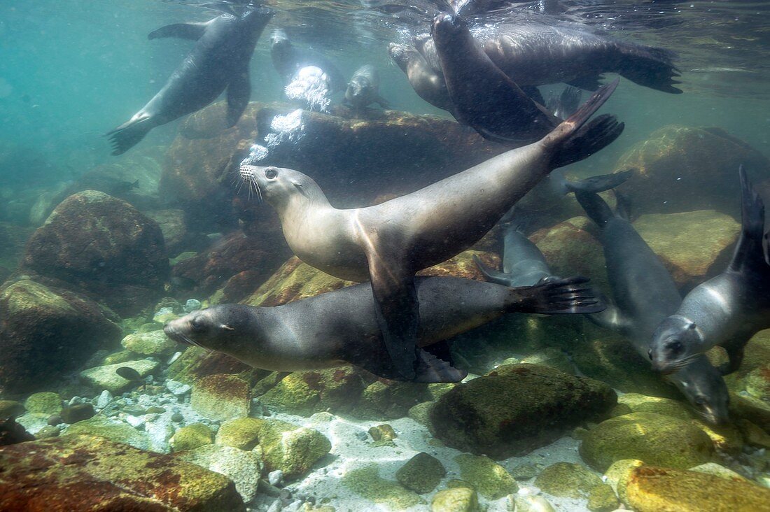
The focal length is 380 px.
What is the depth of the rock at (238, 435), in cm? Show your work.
Edges: (216, 434), (259, 434)
Actual size ≈ 35.7 cm
Size in pixels = 259 - 216 = 43 px
Distance from the camera = focal length × actual size / size in pixels = 380 × 35.7 / 43 = 315.5 cm
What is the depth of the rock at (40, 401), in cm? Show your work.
Edges: (24, 401), (62, 404)
Actual size ≈ 38.7 cm
Size in pixels = √((62 - 24)² + (404 - 401)²) = 38 px
Distance from the camera = focal length × actual size / size in pixels = 380 × 38.7 / 38 = 387.0 cm
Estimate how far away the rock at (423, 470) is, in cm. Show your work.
Edges: (406, 489), (436, 458)
Actual size ≈ 30.2 cm
Size in pixels = √((436 - 406)² + (489 - 458)²) = 43 px
Distance from the camera = focal length × actual size / size in pixels = 380 × 30.2 / 43 = 266.9 cm
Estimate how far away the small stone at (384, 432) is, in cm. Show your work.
Edges: (369, 434), (395, 431)
Actual size ≈ 22.6 cm
Size in pixels = √((395 - 369)² + (434 - 431)²) = 26 px
Distance from the camera = focal length × actual size / size in pixels = 380 × 22.6 / 26 = 330.3 cm
